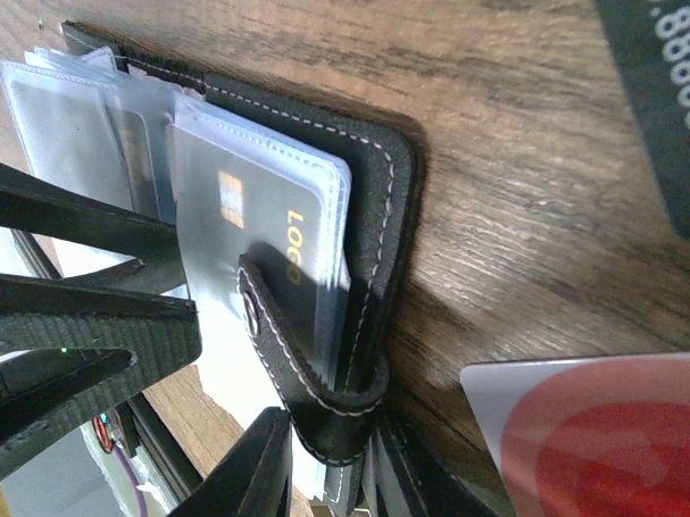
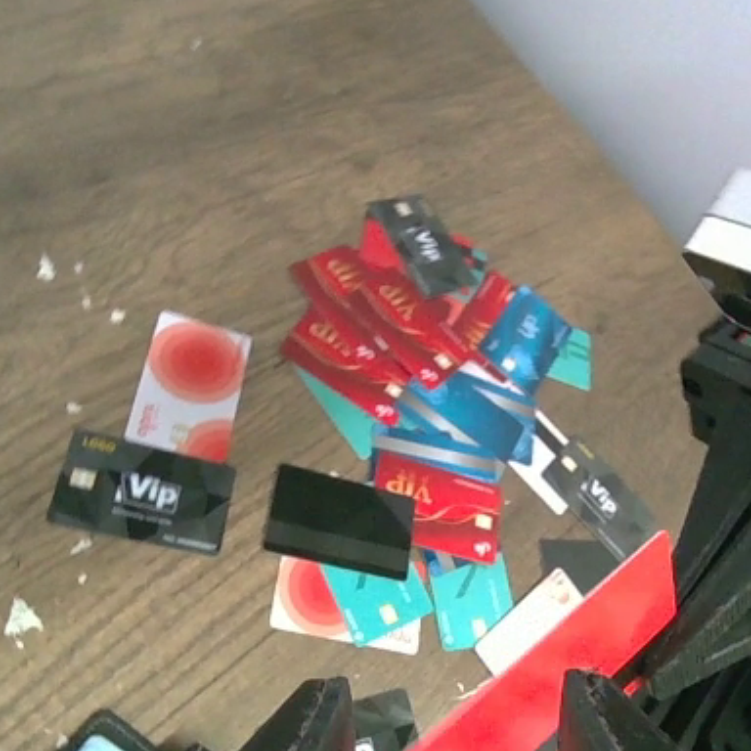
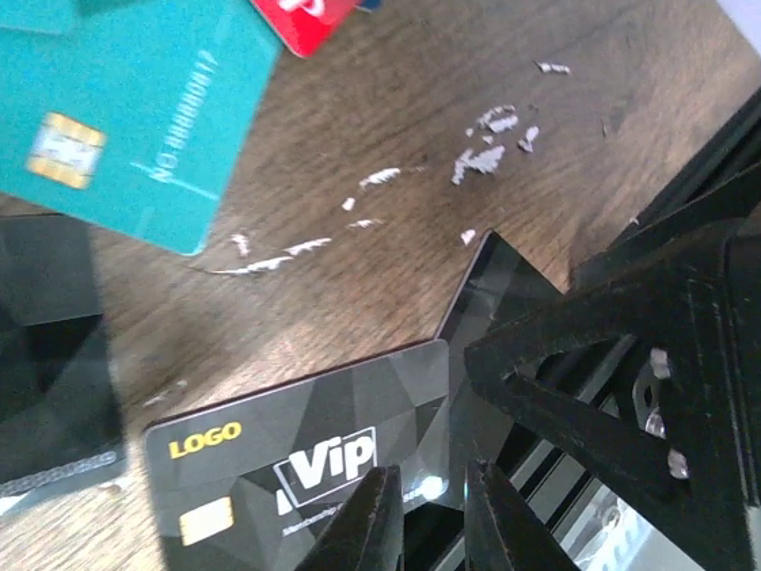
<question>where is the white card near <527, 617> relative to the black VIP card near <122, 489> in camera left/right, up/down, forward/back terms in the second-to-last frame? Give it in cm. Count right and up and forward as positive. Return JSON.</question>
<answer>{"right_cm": 21.7, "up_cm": -8.4, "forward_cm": 8.0}</answer>
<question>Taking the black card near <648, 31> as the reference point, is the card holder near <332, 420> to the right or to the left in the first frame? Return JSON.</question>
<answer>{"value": "left"}</answer>
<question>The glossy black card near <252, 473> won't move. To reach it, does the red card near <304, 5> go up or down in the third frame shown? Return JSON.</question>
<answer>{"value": "down"}</answer>
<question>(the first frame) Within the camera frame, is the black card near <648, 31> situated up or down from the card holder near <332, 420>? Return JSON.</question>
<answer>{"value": "up"}</answer>
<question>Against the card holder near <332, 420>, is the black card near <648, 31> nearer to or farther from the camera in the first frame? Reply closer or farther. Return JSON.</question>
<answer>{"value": "closer"}</answer>
